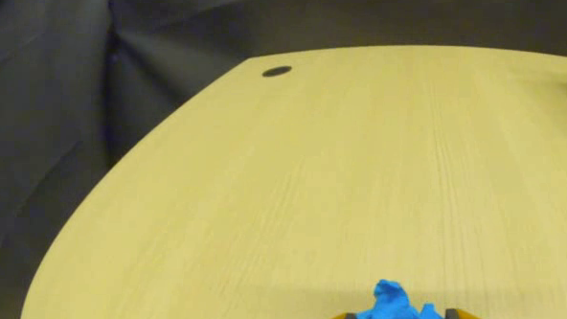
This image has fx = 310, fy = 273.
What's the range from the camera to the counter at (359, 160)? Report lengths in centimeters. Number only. 27.5
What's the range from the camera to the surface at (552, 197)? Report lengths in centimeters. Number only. 17.0
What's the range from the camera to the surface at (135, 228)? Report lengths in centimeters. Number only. 28.0
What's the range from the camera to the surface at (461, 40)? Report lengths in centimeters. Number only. 55.1
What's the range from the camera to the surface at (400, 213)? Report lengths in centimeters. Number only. 20.9
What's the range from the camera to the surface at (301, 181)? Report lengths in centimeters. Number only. 27.1
